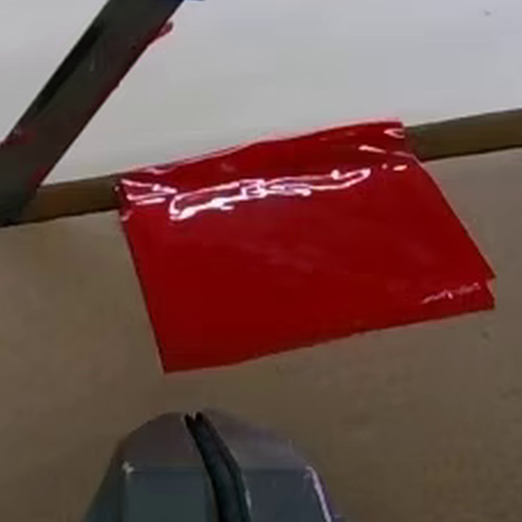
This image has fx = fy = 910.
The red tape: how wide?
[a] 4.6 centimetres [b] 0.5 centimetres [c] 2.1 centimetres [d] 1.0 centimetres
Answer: a
